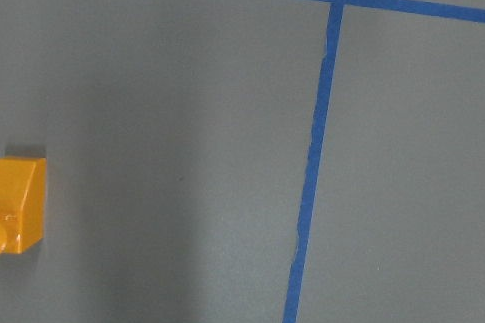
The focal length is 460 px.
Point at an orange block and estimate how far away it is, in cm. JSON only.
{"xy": [8, 227], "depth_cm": 31.7}
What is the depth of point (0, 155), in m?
0.36
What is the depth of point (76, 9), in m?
0.35
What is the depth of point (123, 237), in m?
0.36
